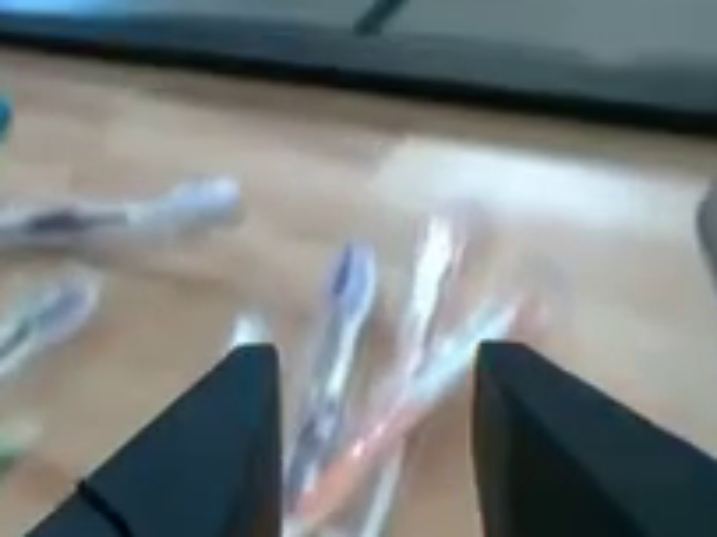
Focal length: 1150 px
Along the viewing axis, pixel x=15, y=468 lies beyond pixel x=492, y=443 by 33.2 cm.
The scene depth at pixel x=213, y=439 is 8.4 cm.
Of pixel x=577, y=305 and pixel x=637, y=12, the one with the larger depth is pixel x=637, y=12.
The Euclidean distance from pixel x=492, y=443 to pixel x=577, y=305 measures 31.9 cm.
